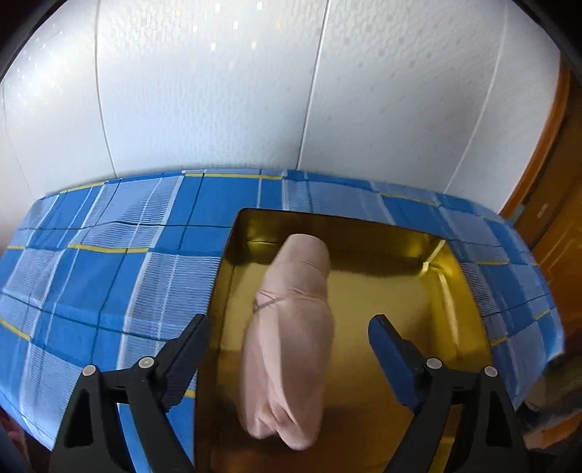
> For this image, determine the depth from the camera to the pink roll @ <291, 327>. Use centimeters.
14.3 cm
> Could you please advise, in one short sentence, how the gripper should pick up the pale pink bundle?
Close the fingers gently around its middle and lift slowly so that it doesn't come undone.
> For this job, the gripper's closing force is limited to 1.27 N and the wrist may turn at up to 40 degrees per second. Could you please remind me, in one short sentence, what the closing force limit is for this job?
The closing force is limited to 1.27 N.
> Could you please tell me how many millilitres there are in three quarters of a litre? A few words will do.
750 millilitres
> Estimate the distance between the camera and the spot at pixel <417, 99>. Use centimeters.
30.9 cm
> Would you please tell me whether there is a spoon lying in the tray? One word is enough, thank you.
No
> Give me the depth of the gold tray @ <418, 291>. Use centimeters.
25.6 cm
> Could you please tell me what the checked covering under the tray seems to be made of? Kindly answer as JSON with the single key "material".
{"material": "fabric"}
